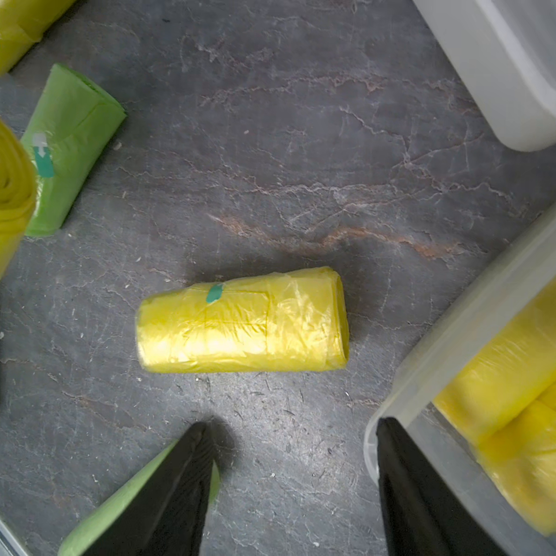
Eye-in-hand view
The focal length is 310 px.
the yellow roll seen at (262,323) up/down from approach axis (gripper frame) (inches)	0.8 down
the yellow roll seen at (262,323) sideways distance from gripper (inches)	0.7 left
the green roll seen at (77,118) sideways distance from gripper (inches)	6.5 left
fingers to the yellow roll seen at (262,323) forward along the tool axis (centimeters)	9.0
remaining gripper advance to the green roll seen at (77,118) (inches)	7.7
